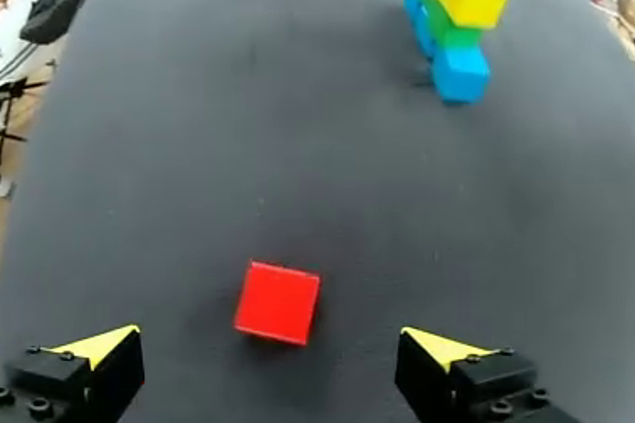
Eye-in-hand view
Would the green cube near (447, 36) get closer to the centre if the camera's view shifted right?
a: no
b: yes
b
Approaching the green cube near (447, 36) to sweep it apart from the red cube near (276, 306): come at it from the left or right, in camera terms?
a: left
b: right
a
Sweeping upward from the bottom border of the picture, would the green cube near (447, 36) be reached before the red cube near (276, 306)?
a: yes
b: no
b
